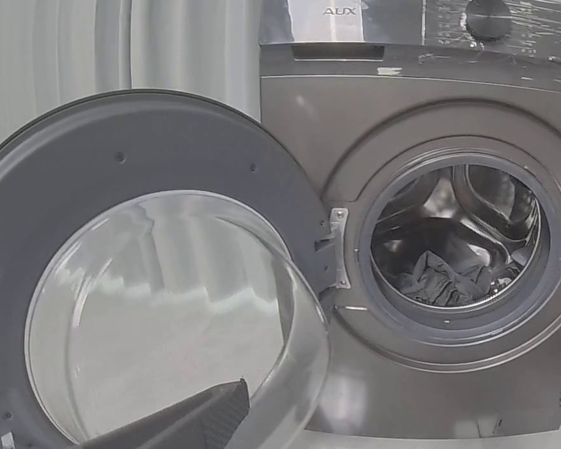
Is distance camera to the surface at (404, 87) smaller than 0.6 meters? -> yep
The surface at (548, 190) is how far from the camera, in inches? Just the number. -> 14.3
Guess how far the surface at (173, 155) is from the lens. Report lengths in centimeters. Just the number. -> 29.6
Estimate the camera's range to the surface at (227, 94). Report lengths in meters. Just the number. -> 1.014
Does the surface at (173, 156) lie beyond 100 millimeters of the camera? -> yep
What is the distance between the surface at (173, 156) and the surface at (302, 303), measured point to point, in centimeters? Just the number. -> 19.8
